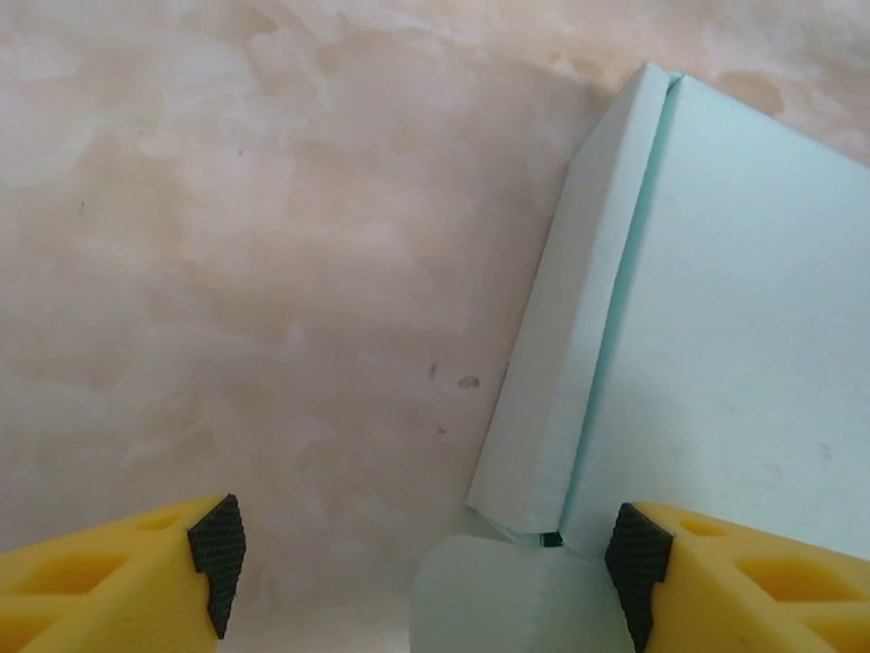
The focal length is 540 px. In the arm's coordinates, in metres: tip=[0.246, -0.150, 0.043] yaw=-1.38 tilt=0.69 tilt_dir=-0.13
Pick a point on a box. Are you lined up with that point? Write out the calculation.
Box: pixel (736, 339)
Spot straight below the gripper: (393, 503)
Gap right in the image: about 0.063 m
Gap up in the image: about 0.036 m
Image right, in the arm's axes = (cos(yaw), sin(yaw)) = (cos(-1.38), sin(-1.38)) = (0.190, -0.982)
Image up, in the arm's axes = (-sin(yaw), cos(yaw)) = (0.982, 0.190)
Move = gap right * image right + gap up * image up = 0.063 * (0.190, -0.982) + 0.036 * (0.982, 0.190) = (0.047, -0.055) m
Target = tip + move = (0.246, -0.150) + (0.047, -0.055) = (0.293, -0.205) m
Length of the move = sqrt(0.047^2 + (-0.055)^2) = 0.072 m
Lined up (within 0.02 m)? 0.072 >= 0.02, so no
